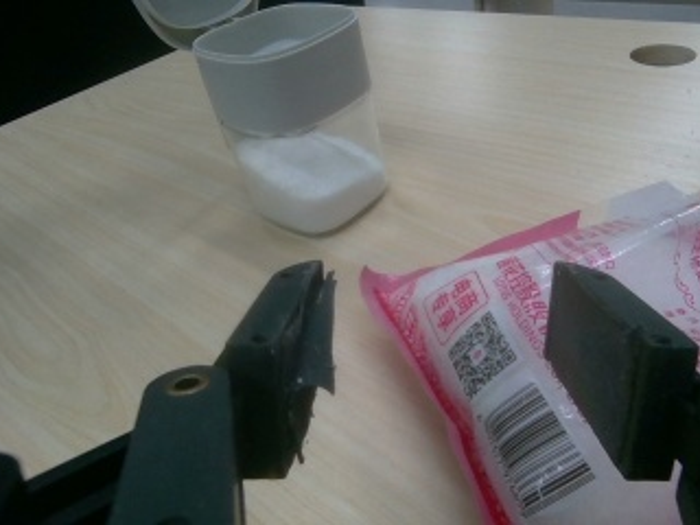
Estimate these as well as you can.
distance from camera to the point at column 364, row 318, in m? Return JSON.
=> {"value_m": 0.226}
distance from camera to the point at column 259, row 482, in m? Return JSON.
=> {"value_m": 0.177}
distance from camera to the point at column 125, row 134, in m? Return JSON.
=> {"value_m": 0.455}
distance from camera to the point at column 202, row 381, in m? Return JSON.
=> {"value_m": 0.069}
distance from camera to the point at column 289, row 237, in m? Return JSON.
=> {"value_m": 0.286}
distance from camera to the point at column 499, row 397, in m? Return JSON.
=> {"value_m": 0.132}
